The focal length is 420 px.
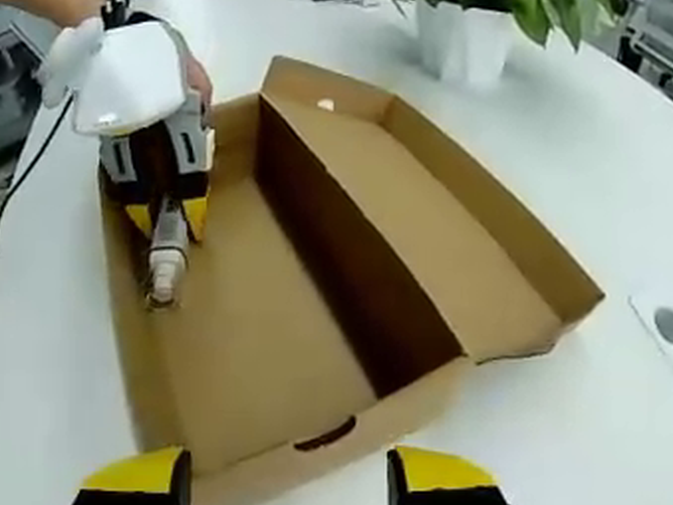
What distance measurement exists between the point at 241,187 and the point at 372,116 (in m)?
0.158

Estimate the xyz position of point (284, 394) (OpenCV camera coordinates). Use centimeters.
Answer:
(-3.2, 9.3, 26.0)

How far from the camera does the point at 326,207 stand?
307mm

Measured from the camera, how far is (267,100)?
1.132 ft

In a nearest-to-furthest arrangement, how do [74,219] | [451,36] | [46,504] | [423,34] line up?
1. [46,504]
2. [74,219]
3. [451,36]
4. [423,34]

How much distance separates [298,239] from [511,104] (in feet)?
1.296

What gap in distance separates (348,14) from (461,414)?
2.763 ft

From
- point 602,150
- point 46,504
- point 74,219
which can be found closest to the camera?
point 46,504

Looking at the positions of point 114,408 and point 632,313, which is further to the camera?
point 632,313

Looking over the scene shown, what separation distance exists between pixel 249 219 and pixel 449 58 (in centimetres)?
38.9

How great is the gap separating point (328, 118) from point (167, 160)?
0.156m

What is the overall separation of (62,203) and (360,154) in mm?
337

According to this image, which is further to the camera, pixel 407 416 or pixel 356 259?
pixel 356 259

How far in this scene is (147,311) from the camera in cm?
29.2

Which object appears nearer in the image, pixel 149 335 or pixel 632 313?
pixel 149 335

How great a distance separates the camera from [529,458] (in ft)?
0.759

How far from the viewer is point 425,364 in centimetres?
23.3

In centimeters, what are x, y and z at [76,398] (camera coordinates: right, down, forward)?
(-19.1, 10.9, 25.3)

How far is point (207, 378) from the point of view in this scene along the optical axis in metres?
0.264

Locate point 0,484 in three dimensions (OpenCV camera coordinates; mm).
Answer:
(-243, 172, 197)

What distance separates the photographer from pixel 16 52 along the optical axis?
172.5 centimetres

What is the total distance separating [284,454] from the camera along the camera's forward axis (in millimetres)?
173

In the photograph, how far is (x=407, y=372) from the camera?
25.2 cm
